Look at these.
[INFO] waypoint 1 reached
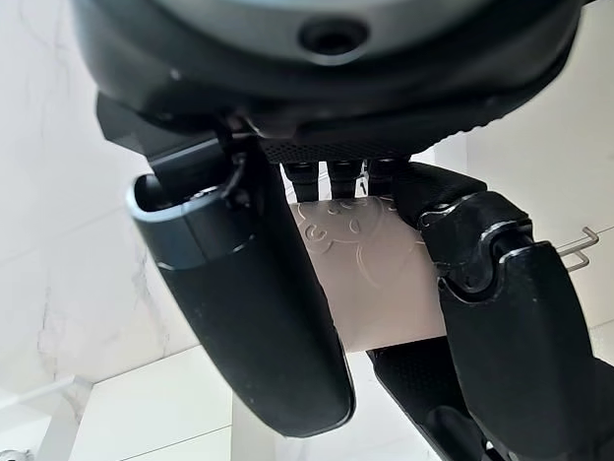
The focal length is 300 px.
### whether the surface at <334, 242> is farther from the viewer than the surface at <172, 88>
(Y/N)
Y

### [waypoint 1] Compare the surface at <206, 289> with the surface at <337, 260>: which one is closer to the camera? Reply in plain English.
the surface at <206, 289>

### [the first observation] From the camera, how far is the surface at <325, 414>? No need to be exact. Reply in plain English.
Roughly 8 centimeters from the viewpoint.

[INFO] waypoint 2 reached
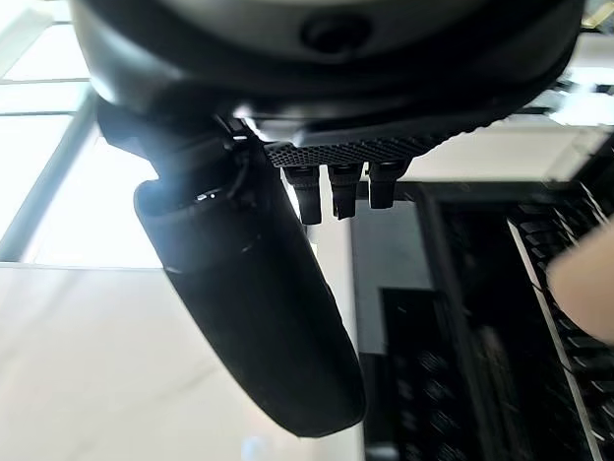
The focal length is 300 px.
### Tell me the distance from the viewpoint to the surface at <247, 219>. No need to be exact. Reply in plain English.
Roughly 6 centimeters.

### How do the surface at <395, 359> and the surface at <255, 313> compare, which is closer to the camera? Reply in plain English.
Closer: the surface at <255, 313>

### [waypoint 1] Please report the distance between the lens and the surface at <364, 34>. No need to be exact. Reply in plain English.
4 centimeters.

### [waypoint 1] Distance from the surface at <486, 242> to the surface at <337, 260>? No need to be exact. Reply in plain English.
I'd say 4 centimeters.

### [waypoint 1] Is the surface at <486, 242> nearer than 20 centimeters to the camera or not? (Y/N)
Y

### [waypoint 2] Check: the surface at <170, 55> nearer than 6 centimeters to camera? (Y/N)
Y

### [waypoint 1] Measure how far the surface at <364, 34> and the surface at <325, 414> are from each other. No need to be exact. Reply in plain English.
~9 centimeters

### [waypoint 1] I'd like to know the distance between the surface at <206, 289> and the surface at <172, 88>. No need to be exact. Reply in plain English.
I get 4 centimeters.

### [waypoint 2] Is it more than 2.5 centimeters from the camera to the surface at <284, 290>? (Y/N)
Y

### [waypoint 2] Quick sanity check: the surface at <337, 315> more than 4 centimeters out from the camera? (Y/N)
Y

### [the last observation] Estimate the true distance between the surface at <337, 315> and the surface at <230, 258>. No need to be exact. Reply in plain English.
The distance is about 4 centimeters.

